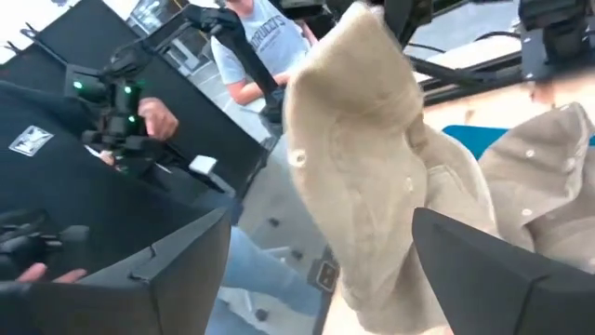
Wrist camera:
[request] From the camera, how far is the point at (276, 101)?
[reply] 84.8 cm
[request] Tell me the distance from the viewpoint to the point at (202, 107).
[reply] 244.8 cm
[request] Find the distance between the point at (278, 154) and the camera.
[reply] 276.2 cm
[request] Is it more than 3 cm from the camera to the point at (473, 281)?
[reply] Yes
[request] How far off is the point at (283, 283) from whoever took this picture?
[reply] 119.3 cm
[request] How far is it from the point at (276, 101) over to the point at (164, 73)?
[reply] 176.6 cm
